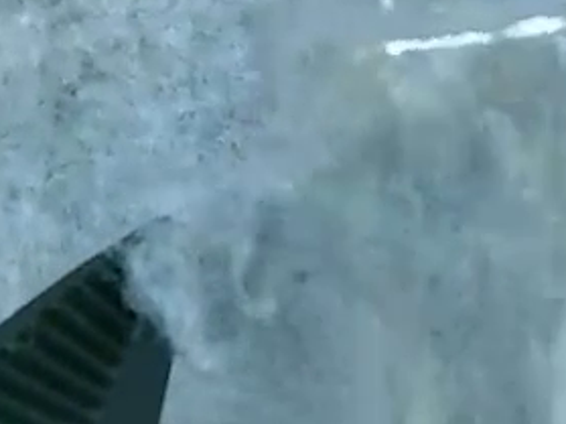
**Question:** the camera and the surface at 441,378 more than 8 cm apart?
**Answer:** yes

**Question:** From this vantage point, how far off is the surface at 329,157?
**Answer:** I'd estimate 12.7 cm.

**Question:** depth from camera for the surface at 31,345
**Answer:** The camera is 10.6 cm from the surface at 31,345.

